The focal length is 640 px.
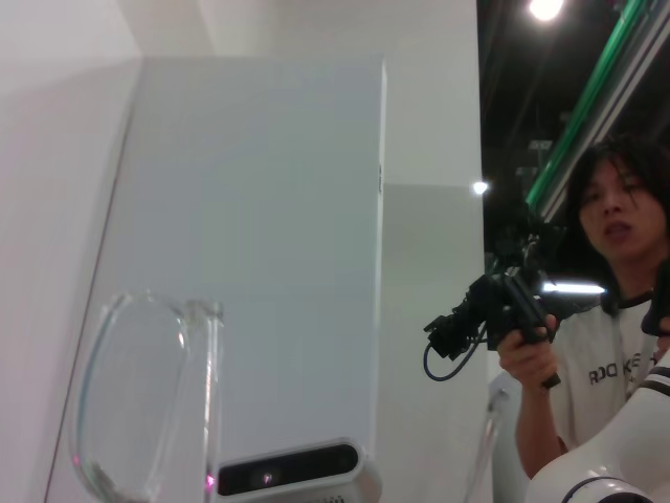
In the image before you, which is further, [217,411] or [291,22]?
[291,22]

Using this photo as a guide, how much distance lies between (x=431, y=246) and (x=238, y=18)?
3.106 ft

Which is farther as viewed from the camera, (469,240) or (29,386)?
(469,240)

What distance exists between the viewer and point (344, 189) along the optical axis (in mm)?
940

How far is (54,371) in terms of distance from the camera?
78.3 centimetres

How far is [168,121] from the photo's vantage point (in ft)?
3.27

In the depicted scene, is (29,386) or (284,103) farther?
(284,103)

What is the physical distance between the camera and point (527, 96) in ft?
16.85

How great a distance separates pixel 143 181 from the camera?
0.95 meters

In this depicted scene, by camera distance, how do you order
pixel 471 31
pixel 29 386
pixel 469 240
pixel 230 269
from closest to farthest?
1. pixel 29 386
2. pixel 230 269
3. pixel 469 240
4. pixel 471 31

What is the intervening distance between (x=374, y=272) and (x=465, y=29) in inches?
77.36

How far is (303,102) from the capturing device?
1009 mm

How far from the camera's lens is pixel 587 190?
119.9cm

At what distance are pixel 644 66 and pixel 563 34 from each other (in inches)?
54.27

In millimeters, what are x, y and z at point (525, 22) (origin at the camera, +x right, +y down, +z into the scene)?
(1371, -1616, 4485)

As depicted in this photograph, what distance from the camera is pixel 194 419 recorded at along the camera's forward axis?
0.80m

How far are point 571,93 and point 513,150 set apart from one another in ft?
2.96

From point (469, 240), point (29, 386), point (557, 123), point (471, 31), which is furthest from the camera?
point (557, 123)

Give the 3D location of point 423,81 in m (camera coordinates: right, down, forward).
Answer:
(0.365, -0.664, 2.453)

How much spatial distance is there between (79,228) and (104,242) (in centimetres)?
6.6

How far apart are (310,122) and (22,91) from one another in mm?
419

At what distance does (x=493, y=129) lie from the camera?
5613 mm

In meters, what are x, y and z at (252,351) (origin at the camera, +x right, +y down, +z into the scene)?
(-0.099, 0.128, 0.837)
